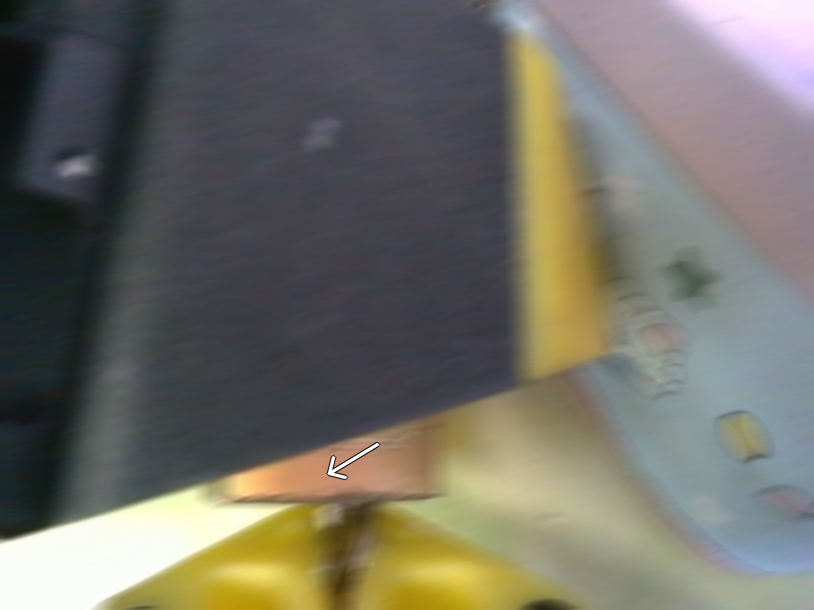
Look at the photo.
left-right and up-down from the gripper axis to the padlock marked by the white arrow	Left 0.1 cm; up 2.8 cm
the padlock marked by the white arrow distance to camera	6.6 cm
